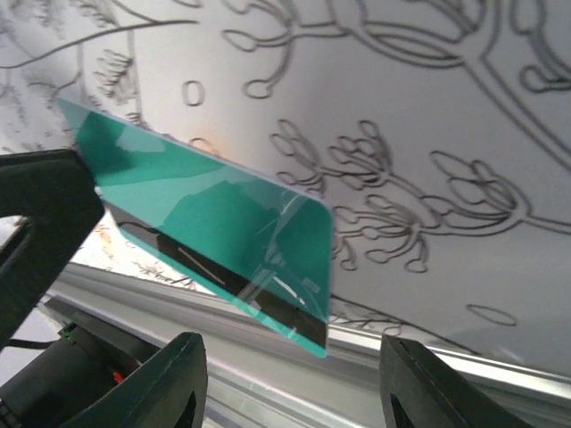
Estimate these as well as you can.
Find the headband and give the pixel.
no headband in view
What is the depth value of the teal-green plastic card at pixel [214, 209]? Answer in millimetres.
~89 millimetres
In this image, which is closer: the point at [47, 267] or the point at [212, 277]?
the point at [47, 267]
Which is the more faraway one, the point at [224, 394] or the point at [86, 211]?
the point at [224, 394]
